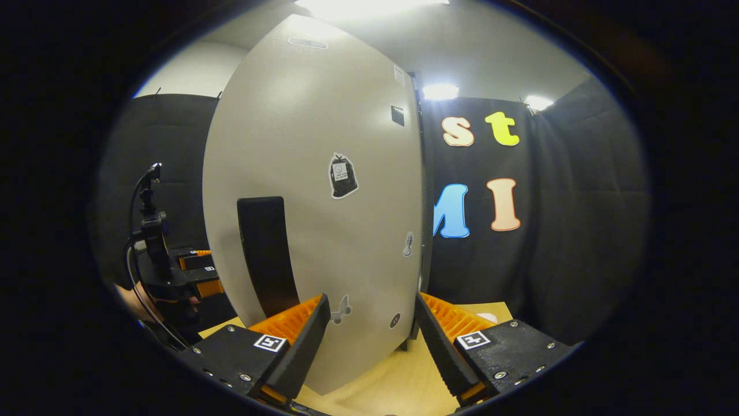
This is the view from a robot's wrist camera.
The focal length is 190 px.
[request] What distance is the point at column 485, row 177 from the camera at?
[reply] 35.0 inches
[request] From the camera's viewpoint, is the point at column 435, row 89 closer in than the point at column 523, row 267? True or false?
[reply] false
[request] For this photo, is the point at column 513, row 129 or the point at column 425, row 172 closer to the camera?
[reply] the point at column 425, row 172
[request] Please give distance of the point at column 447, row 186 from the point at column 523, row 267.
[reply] 27.7 inches
